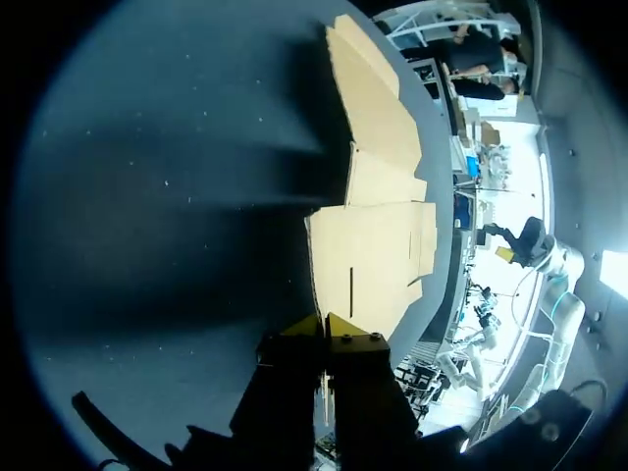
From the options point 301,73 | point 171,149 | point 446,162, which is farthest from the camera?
point 446,162

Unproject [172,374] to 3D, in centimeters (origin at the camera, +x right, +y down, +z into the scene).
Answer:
(-9.1, 7.9, 8.0)

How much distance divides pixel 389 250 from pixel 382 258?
1.9 cm

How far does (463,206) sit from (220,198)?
4289 millimetres

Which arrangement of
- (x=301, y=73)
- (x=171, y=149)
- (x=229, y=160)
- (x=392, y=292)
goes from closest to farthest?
(x=171, y=149) → (x=229, y=160) → (x=301, y=73) → (x=392, y=292)

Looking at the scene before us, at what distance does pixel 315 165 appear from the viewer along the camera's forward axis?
15.0cm

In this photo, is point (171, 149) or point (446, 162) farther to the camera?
point (446, 162)

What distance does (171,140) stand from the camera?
0.075 metres

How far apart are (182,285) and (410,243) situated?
293 mm

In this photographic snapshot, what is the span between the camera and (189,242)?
91 mm

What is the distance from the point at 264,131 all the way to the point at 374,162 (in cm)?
10.1

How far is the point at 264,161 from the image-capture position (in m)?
0.119

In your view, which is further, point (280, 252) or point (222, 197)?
point (280, 252)

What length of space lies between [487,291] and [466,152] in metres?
1.376

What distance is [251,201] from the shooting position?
0.116m

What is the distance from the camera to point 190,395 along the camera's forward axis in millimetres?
86

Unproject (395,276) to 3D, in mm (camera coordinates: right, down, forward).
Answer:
(96, 44, 259)

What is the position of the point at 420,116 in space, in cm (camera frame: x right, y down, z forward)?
(20.6, -26.9, 34.3)

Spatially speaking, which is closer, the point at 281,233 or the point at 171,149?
the point at 171,149

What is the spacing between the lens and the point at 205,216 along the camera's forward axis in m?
0.096

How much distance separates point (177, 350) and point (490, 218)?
4885mm

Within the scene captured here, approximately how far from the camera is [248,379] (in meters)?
0.121

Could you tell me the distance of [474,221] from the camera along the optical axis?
10.669 feet
